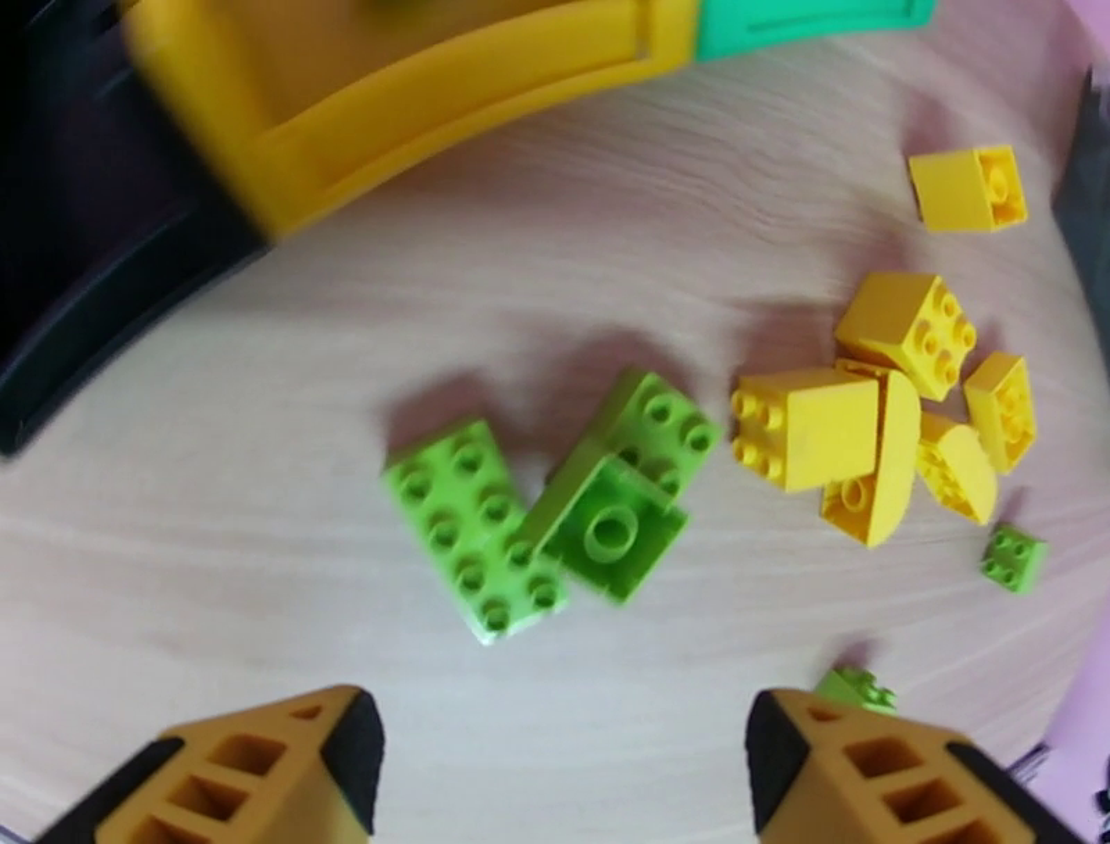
**Compared with the green legos at <477, 535>, is the yellow bin at <415, 83> down or up in the picture?
A. down B. up**
B.

**The yellow bin at <415, 83> stays put; to reach it, must the green legos at <477, 535> move farther from the camera or closer to it?
A. farther B. closer**
B.

**Does the green legos at <477, 535> have a width below 5 cm?
A. Yes B. No**
A.

